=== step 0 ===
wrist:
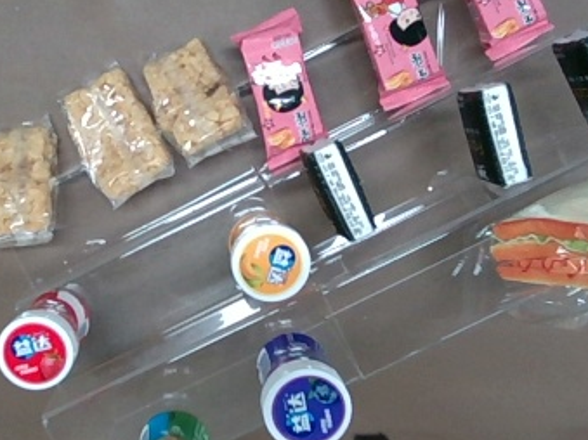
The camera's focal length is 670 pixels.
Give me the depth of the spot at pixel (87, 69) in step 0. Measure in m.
about 0.594 m
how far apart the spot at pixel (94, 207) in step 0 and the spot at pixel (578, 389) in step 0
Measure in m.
about 0.501 m
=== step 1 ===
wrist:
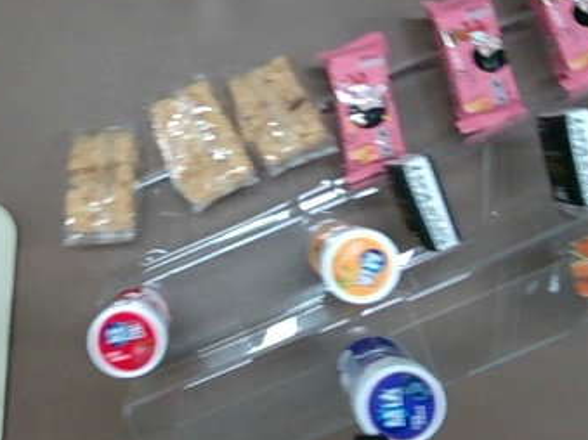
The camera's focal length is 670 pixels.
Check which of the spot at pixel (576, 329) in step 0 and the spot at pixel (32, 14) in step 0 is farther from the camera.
the spot at pixel (576, 329) in step 0
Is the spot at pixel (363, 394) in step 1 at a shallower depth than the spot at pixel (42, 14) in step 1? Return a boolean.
true
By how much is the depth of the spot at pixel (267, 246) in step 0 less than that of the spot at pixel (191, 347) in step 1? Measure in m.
0.187 m
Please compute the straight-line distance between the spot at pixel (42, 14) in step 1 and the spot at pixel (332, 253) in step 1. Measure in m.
about 0.372 m
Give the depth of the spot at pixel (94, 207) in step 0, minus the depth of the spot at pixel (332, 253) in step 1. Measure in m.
0.123 m
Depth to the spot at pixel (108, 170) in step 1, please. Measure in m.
about 0.595 m
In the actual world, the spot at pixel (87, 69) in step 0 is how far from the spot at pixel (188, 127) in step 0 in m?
about 0.120 m
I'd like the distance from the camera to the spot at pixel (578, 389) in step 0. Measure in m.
about 0.692 m
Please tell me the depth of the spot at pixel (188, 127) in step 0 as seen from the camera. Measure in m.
about 0.561 m
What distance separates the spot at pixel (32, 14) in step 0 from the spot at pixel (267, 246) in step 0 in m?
about 0.324 m
